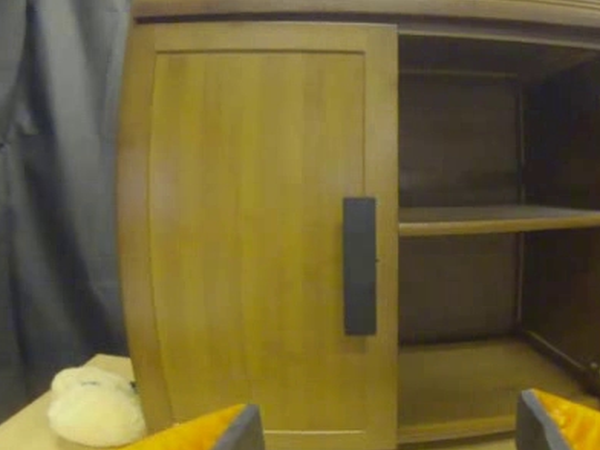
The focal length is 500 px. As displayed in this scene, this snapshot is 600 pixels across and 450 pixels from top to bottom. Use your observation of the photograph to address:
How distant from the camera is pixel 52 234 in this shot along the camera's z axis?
1263 mm

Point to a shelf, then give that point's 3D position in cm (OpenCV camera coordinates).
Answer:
(507, 219), at (21.8, -0.2, 48.5)

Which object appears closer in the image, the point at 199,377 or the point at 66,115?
the point at 199,377

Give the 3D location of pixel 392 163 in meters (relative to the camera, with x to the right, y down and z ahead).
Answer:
(0.091, -0.069, 0.472)

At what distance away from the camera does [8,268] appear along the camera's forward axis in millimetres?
1169

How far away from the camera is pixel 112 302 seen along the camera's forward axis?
128.5cm

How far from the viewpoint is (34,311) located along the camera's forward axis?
48.01 inches

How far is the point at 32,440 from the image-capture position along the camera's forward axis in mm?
556

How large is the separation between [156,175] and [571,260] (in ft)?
1.938

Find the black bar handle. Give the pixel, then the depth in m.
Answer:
(358, 265), 0.473 m

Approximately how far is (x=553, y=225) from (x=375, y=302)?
20.8cm

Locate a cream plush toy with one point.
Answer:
(95,407)

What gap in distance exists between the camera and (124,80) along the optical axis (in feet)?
1.502

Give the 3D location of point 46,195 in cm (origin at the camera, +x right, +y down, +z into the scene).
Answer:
(-71.6, -6.8, 125.1)

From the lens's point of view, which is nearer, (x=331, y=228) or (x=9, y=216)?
(x=331, y=228)

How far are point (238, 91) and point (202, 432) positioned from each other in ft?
1.278

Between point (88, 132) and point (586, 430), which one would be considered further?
point (88, 132)

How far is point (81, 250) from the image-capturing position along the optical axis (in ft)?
4.170

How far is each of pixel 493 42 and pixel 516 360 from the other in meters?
0.566

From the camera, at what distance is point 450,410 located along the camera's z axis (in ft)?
1.880
